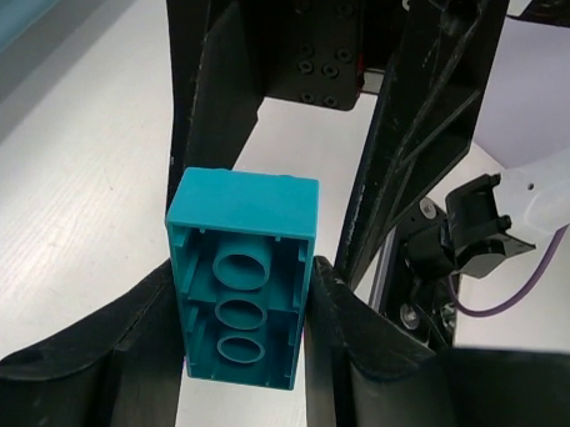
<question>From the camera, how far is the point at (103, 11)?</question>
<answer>0.480 m</answer>
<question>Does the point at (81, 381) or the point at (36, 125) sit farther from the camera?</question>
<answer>the point at (36, 125)</answer>
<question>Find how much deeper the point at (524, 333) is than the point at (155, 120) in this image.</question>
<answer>0.210 m</answer>
